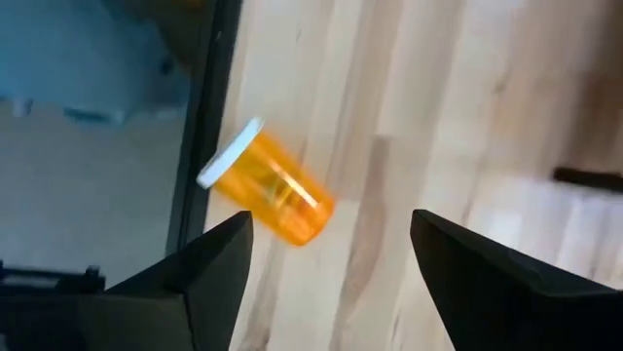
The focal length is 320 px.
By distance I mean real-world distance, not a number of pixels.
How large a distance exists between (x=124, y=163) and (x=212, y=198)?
2.196ft

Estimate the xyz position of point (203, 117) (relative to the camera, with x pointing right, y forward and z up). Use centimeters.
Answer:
(-6.1, 18.5, 3.2)

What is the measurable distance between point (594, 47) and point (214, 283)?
0.30 meters

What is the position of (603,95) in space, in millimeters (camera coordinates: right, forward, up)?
(219, 233, 58)

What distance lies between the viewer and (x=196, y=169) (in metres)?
0.19

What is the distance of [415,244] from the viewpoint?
10.9cm

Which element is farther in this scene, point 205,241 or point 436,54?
point 436,54

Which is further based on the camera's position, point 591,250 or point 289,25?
point 591,250

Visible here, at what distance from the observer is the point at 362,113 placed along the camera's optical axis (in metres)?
0.20

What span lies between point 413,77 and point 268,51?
94mm

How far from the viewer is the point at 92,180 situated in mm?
742

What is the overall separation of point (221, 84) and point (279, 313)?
0.15m

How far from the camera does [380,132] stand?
8.13 inches

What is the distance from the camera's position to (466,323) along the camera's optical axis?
79 millimetres

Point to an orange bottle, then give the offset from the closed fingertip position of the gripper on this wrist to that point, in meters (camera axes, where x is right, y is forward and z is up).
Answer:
(268,187), offset (-0.032, 0.057, 0.011)

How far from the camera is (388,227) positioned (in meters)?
0.22

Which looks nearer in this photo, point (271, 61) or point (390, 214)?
point (271, 61)

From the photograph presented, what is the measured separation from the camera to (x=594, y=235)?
24.9 centimetres
